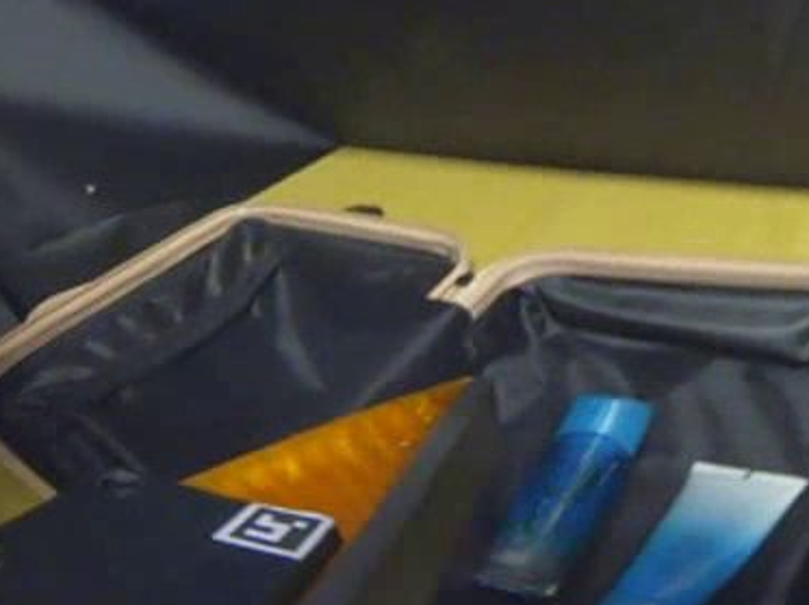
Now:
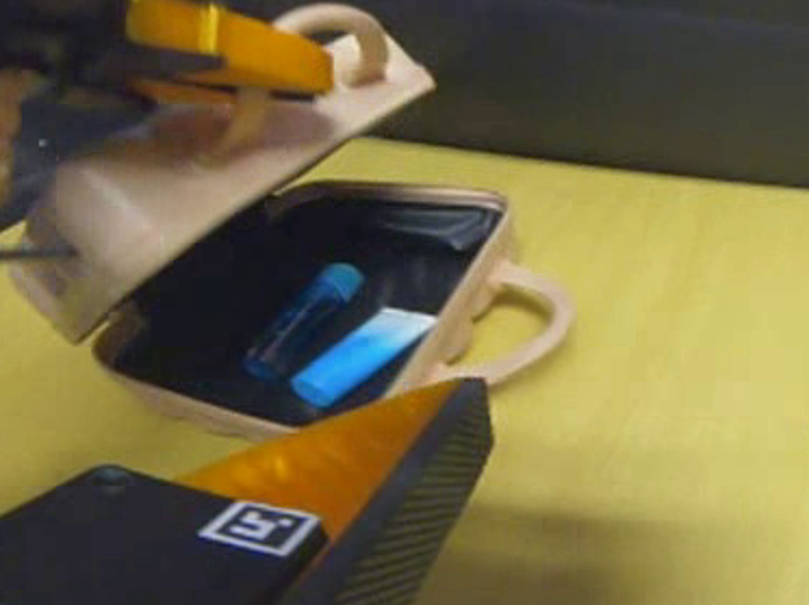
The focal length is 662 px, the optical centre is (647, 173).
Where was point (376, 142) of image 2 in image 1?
[575, 165]
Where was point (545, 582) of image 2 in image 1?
out of view
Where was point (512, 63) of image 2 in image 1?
out of view
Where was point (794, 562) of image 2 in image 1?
out of view
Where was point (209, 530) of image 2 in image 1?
on the gripper
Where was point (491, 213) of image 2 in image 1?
out of view
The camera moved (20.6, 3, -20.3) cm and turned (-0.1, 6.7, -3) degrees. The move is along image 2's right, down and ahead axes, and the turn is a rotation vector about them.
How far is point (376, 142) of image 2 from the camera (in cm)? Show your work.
Match in image 1: (575, 165)
Lens distortion: too large to triangulate
Depth ≈ 75.9 cm
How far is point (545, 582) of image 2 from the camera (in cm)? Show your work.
Match in image 1: out of view, so can't triangulate
Depth ≈ 27.1 cm
